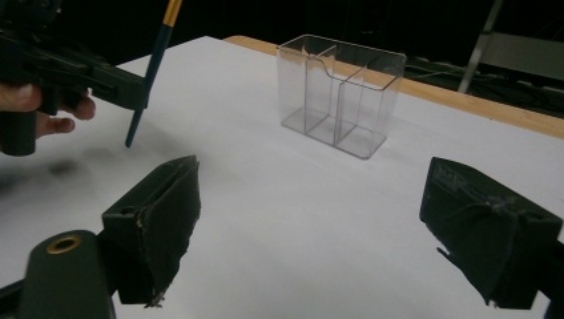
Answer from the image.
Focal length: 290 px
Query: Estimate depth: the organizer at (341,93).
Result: ~29.6 cm
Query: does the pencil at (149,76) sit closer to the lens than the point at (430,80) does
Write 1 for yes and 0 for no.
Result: 1
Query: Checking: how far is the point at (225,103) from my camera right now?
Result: ~43.3 cm
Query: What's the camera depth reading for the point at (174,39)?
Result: ~131.2 cm
